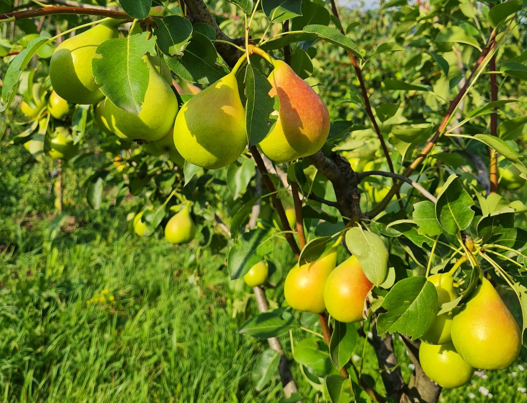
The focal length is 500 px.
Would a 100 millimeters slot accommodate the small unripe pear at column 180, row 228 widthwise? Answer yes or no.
Yes.
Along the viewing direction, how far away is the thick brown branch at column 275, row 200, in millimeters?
Looks like 678 millimeters.
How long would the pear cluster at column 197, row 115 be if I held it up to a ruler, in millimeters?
It's about 260 millimeters long.
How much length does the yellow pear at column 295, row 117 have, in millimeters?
Estimated 88 millimeters.
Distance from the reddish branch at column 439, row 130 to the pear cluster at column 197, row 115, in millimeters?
Best guess: 386 millimeters.
